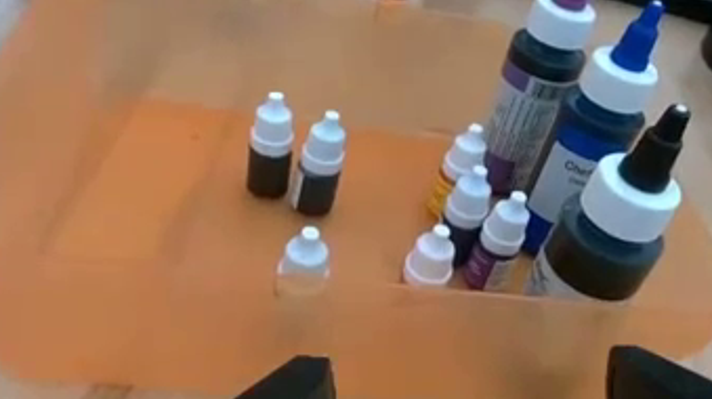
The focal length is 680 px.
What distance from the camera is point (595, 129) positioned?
261 millimetres

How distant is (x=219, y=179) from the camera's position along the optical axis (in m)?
0.313

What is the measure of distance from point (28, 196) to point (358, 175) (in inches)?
5.62

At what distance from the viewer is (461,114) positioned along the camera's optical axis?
361 millimetres

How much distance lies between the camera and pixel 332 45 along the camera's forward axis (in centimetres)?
33.4

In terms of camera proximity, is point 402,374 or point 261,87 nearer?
point 402,374

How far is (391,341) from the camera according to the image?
0.681 ft

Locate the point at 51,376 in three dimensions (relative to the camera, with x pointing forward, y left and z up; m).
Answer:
(0.220, 0.097, -0.057)

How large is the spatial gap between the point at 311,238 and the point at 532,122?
4.93 inches

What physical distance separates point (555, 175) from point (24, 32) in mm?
209

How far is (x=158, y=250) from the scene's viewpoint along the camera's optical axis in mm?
273

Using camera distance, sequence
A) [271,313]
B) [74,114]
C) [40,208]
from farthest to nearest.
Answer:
1. [74,114]
2. [40,208]
3. [271,313]

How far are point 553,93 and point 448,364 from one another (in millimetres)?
135

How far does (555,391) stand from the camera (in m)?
0.233

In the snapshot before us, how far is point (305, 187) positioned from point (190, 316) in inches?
4.24

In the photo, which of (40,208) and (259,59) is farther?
(259,59)

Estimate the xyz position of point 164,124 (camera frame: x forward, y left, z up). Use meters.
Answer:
(0.335, 0.090, 0.035)

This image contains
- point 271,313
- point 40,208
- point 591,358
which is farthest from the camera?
point 40,208

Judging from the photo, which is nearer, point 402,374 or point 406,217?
point 402,374

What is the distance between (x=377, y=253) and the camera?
29.4cm

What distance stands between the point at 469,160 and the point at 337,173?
0.187ft

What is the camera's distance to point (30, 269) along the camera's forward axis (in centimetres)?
18.0

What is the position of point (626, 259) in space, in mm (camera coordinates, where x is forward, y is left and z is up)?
(199, -82, -18)
